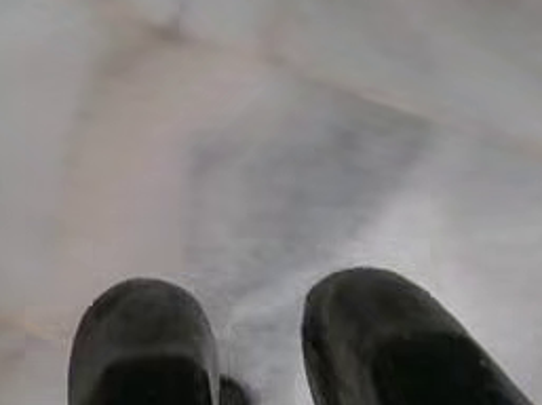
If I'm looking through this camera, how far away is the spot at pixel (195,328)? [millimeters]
About 90 mm.

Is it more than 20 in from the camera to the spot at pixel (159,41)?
Yes

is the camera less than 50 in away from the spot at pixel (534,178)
Yes

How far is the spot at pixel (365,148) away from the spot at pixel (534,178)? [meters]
It's about 0.130 m.

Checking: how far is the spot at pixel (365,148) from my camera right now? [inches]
The camera is 26.4 in from the spot at pixel (365,148).

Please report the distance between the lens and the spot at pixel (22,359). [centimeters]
62.5 cm, roughly.

